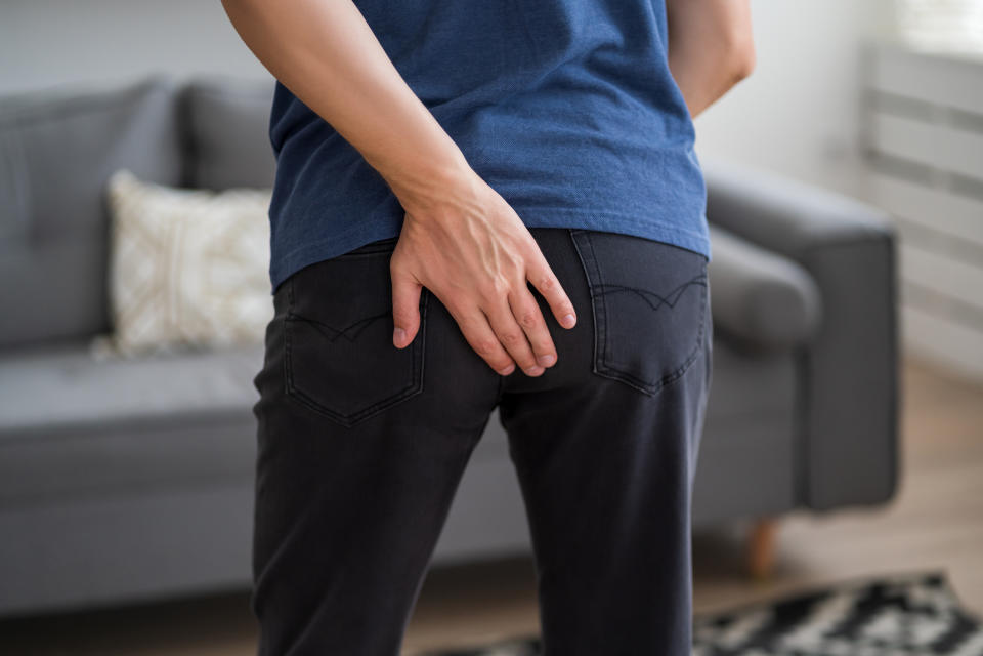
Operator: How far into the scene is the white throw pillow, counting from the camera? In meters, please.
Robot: 3.89 meters.
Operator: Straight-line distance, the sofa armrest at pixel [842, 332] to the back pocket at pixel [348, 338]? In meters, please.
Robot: 2.20 meters.
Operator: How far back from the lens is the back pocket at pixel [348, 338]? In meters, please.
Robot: 1.59 meters.
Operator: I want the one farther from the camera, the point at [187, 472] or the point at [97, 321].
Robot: The point at [97, 321].
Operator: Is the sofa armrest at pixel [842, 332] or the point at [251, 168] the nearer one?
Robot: The sofa armrest at pixel [842, 332].
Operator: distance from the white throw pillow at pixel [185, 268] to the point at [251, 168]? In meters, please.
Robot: 0.45 meters.
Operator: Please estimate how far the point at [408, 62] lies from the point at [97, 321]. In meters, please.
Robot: 2.64 meters.
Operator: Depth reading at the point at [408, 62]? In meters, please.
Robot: 1.64 meters.
